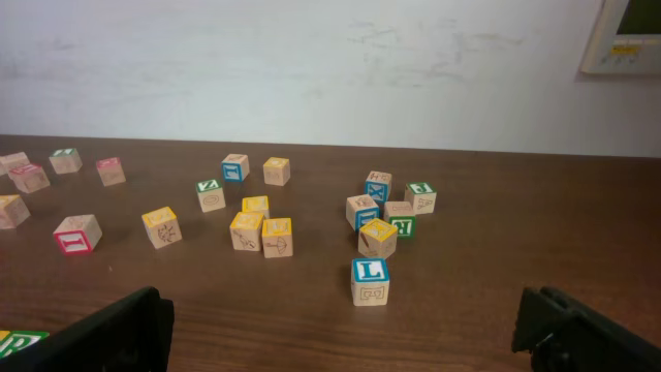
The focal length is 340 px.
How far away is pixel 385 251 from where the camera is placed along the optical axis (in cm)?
35.2

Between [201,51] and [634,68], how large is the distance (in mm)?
689

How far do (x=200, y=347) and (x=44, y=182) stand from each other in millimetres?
419

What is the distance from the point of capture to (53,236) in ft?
1.299

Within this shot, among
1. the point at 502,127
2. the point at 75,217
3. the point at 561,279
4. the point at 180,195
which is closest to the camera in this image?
the point at 561,279

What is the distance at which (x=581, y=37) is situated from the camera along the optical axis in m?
0.504

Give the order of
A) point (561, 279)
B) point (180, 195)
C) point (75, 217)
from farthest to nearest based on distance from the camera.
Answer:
point (180, 195), point (75, 217), point (561, 279)

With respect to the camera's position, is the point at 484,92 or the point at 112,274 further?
the point at 484,92

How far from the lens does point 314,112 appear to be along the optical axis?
60.3cm

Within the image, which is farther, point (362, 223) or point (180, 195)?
point (180, 195)

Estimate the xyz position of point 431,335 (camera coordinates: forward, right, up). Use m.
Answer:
(0.279, 0.087, -0.126)

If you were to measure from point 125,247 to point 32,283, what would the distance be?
0.084 metres

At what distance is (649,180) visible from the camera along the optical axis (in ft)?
1.678

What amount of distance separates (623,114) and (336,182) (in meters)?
0.492

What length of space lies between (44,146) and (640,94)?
1.053 m

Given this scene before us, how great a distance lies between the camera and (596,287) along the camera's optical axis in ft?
1.066

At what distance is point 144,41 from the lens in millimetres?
572

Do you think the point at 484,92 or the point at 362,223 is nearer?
the point at 362,223

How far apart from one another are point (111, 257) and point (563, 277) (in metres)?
0.477

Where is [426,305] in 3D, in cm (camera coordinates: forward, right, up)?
(30.7, 9.0, -11.1)

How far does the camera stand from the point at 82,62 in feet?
1.967

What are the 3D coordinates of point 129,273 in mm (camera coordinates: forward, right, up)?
(343, -204, -91)

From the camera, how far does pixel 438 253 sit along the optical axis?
0.368 meters
